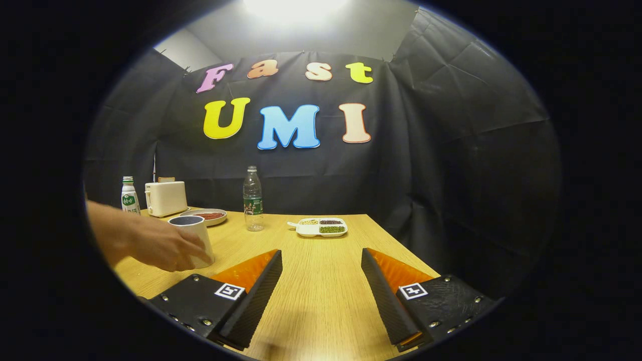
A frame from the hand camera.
For this image, determine the depth of the point at (360, 141). -> Roughly 85.9 cm.
For this image, determine the depth of the point at (272, 265). -> Roughly 11.3 cm.
For this image, determine the depth of the point at (241, 237). -> Roughly 41.6 cm.
For this image, determine the depth of the point at (365, 102). -> Roughly 84.7 cm.
For this image, determine the depth of the point at (390, 218). -> Roughly 87.2 cm.
For this image, determine the depth of the point at (263, 81). -> Roughly 81.7 cm.
